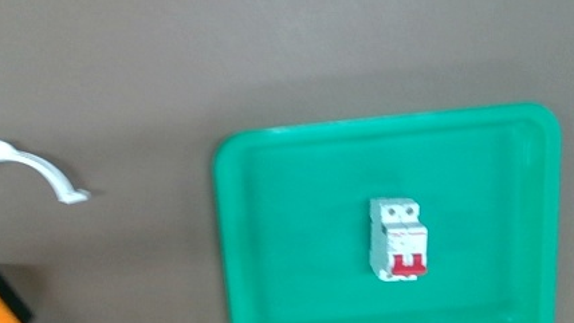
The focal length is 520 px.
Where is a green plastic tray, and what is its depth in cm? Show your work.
Location: (244, 257)
Opposite edges: (223, 259), (558, 225)
Size in the image = √((558 − 223)² + (259 − 225)²) = 337 px
Actual size ≈ 33.8 cm
Distance = focal length × actual size / size in the image = 520 × 33.8 / 337 = 52.2 cm
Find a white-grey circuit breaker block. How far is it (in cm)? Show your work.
Location: (397, 239)
Opposite edges: (398, 199), (398, 279)
Size in the image = 279 − 199 = 80 px
Actual size ≈ 7.6 cm
Distance = focal length × actual size / size in the image = 520 × 7.6 / 80 = 49.4 cm
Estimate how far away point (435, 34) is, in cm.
49.7
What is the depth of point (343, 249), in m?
0.546
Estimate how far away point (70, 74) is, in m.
0.505
